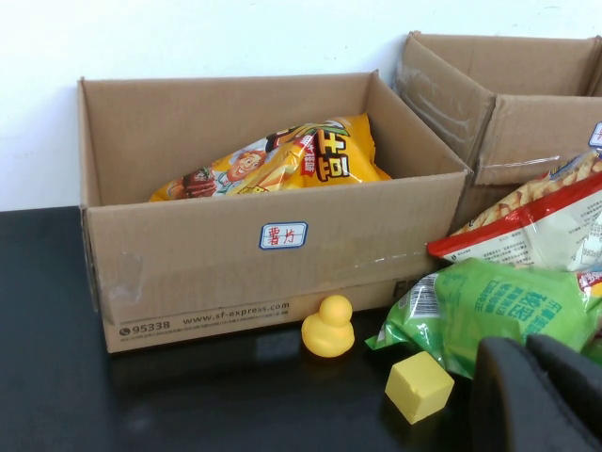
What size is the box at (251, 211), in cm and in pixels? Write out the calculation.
True size: about 30.7 cm
Endpoints: (83, 216), (455, 206)
Apparent size = sqrt((455 - 83)^2 + (216 - 206)^2) = 372 px
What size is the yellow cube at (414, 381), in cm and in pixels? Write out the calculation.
True size: about 4.9 cm
Endpoints: (399, 363), (438, 410)
Apparent size = sqrt((438 - 399)^2 + (410 - 363)^2) = 61 px
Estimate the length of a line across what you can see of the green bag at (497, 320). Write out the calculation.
True size: about 16.7 cm
Endpoints: (392, 308), (594, 332)
Apparent size = sqrt((594 - 392)^2 + (332 - 308)^2) = 203 px
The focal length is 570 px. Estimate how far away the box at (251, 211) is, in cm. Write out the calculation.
Distance from the camera = focal length * true size / apparent size = 570 * 30.7 / 372 = 47.0 cm
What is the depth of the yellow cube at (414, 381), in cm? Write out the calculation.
Distance from the camera = focal length * true size / apparent size = 570 * 4.9 / 61 = 45.8 cm
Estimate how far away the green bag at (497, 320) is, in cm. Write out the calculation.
Distance from the camera = focal length * true size / apparent size = 570 * 16.7 / 203 = 46.9 cm
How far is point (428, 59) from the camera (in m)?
0.585
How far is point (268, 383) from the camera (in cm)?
47.6
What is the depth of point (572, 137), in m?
0.520
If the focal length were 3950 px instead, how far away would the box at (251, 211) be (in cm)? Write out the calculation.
Distance from the camera = focal length * true size / apparent size = 3950 * 30.7 / 372 = 326.0 cm
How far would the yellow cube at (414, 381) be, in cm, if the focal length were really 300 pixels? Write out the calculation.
Distance from the camera = focal length * true size / apparent size = 300 * 4.9 / 61 = 24.1 cm
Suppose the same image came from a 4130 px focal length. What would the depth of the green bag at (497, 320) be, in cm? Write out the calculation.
Distance from the camera = focal length * true size / apparent size = 4130 * 16.7 / 203 = 339.8 cm
